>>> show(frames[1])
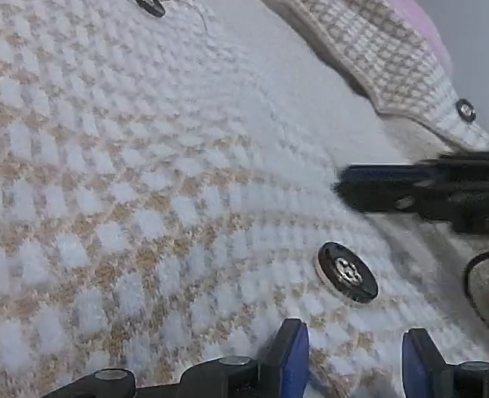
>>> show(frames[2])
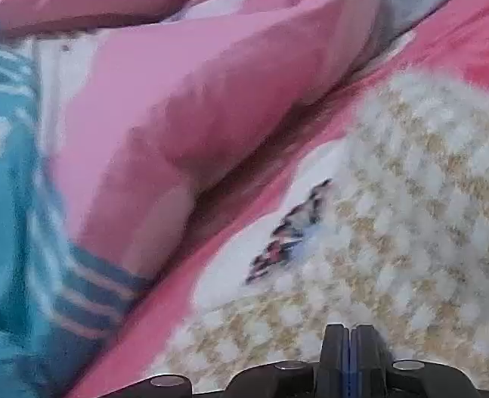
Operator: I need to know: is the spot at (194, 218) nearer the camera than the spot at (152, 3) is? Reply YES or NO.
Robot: YES
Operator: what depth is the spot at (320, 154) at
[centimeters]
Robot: 48.6 centimetres
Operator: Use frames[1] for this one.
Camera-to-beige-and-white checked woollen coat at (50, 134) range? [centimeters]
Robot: 14.7 centimetres
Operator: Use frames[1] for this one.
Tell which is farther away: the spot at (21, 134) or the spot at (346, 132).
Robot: The spot at (346, 132)
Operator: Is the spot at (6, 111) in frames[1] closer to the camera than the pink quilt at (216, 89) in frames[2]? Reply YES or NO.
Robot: YES
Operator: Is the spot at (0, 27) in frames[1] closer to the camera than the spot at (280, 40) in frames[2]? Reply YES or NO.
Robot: YES
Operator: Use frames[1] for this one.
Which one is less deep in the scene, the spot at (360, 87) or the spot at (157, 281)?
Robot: The spot at (157, 281)
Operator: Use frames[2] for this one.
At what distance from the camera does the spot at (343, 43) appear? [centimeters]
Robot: 56.6 centimetres
